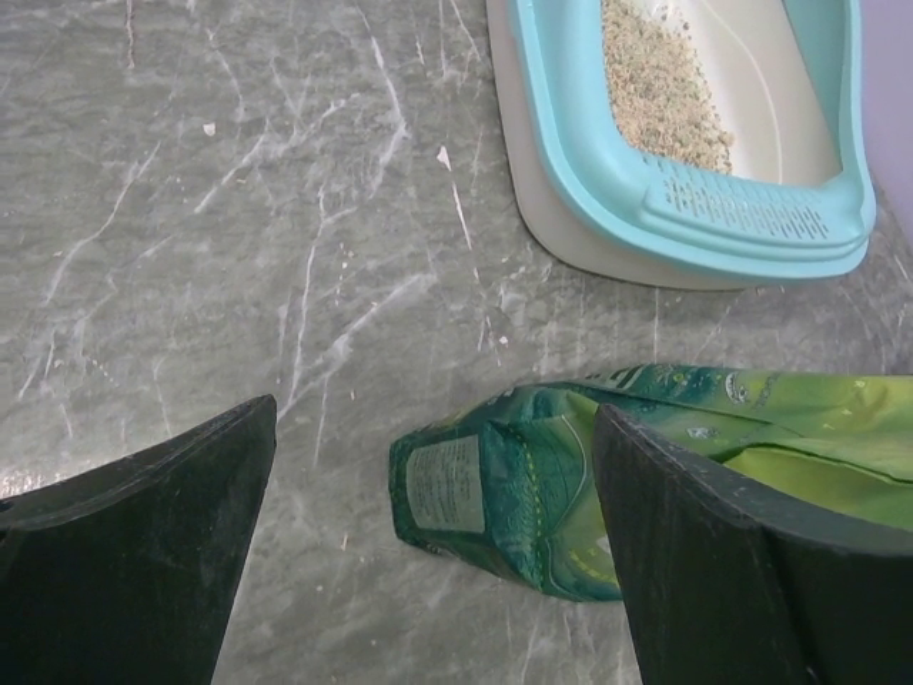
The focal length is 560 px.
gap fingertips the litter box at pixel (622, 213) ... 27.1 cm
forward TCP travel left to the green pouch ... 3.2 cm
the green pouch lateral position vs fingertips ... right 2.3 cm
